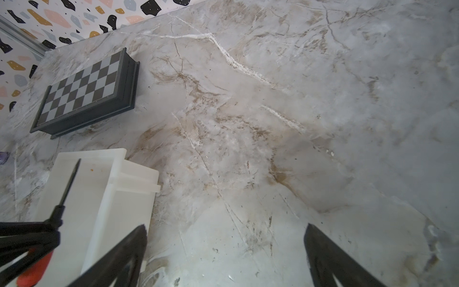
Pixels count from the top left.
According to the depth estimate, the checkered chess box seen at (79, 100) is three hundred thirty-two millimetres from the camera.
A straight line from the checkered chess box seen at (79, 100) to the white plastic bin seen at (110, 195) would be two hundred seventy-nine millimetres long.
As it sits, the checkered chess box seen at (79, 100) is thirty-eight millimetres tall.
